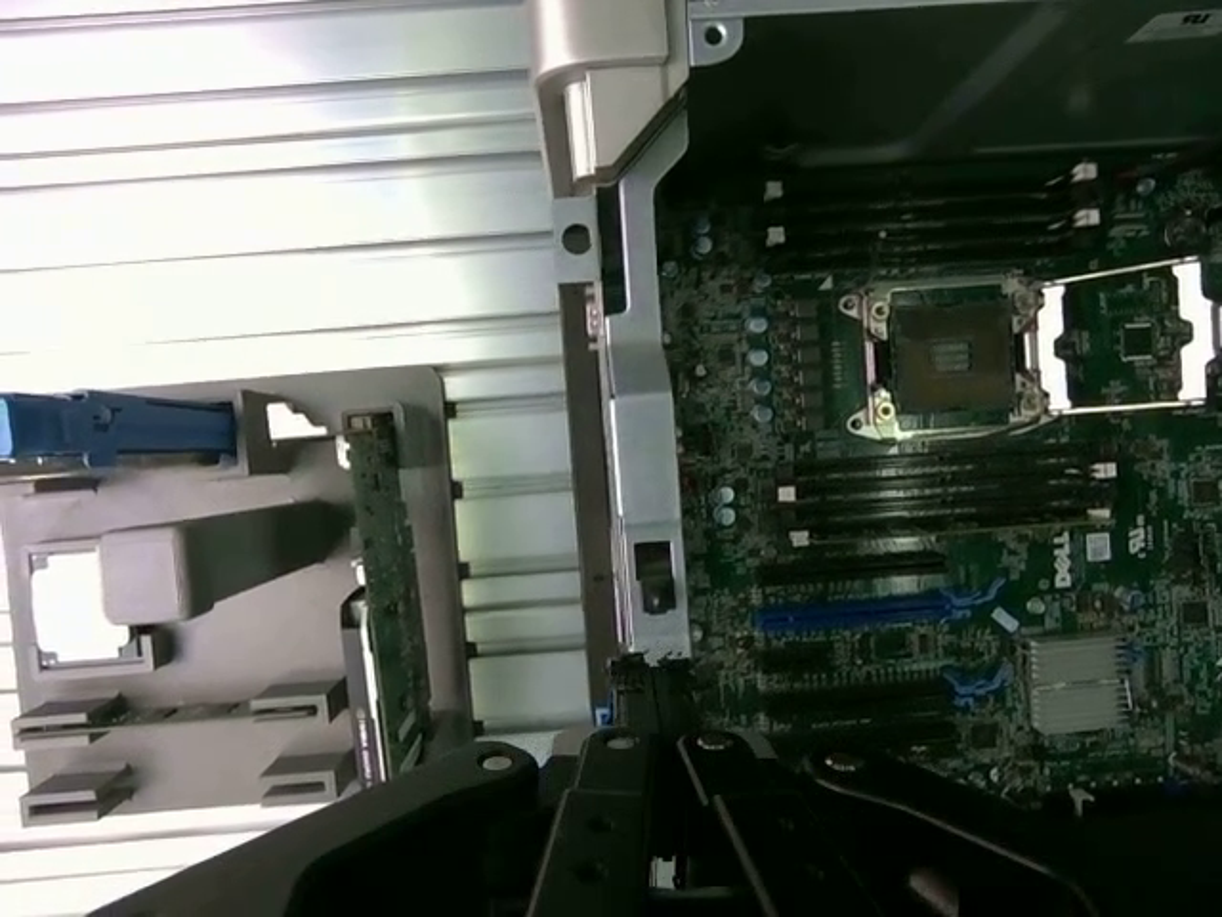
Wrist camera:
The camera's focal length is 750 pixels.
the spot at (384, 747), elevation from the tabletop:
7.5 centimeters
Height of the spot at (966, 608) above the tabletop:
2.4 centimeters
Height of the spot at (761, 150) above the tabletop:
4.1 centimeters
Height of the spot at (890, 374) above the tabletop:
1.7 centimeters
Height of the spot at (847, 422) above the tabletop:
1.5 centimeters
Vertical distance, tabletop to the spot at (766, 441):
1.5 centimeters
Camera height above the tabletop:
36.8 centimeters
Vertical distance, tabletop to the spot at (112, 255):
0.0 centimeters
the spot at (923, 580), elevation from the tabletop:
1.5 centimeters
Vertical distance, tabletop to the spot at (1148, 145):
2.1 centimeters
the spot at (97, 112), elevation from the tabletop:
0.0 centimeters
